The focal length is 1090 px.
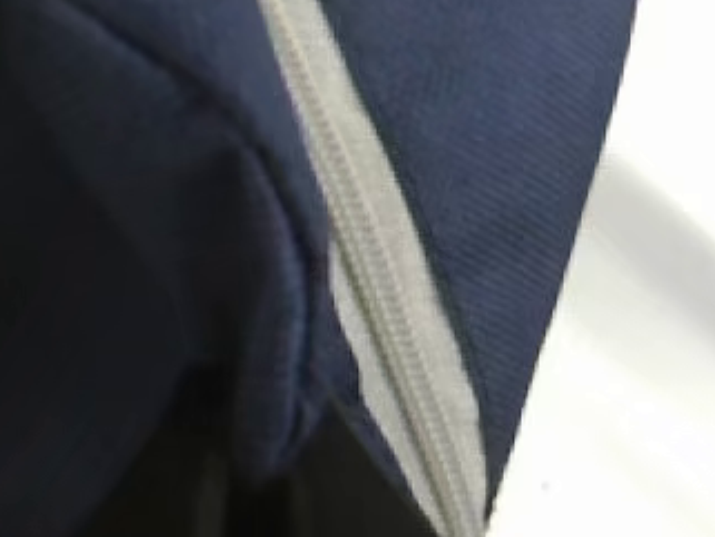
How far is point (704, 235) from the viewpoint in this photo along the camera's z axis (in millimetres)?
518

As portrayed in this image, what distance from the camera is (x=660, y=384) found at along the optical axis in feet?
1.478

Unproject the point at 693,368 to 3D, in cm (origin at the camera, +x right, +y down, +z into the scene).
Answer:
(13.4, 4.0, 46.5)

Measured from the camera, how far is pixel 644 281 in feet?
1.577

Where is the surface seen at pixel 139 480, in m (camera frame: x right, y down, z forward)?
(-0.018, 0.018, 0.092)

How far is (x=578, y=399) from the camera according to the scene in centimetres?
42.5

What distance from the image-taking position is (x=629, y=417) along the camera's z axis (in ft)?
1.418

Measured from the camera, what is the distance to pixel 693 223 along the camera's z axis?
519mm

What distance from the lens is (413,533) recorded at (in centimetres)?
8.5

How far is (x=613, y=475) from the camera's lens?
41.2 centimetres

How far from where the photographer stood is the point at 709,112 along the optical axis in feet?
1.888

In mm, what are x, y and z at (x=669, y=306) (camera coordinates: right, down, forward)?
(129, 15, 480)
